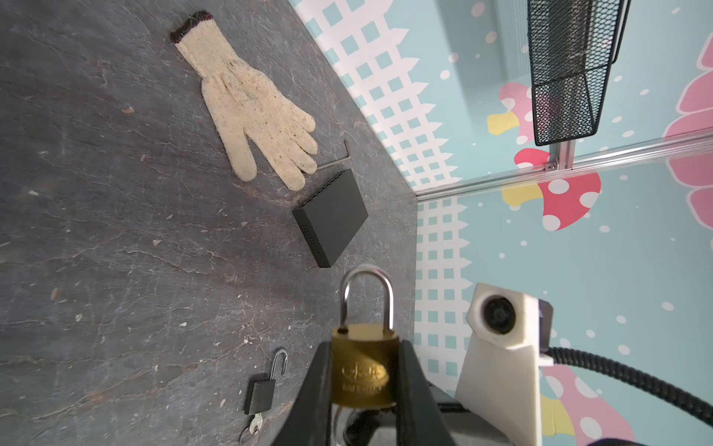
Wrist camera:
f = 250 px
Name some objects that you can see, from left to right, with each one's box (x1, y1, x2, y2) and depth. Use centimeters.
1. white work glove: [171, 12, 318, 191], 30.9 cm
2. small black padlock: [245, 349, 288, 415], 27.9 cm
3. black box: [293, 169, 368, 268], 40.2 cm

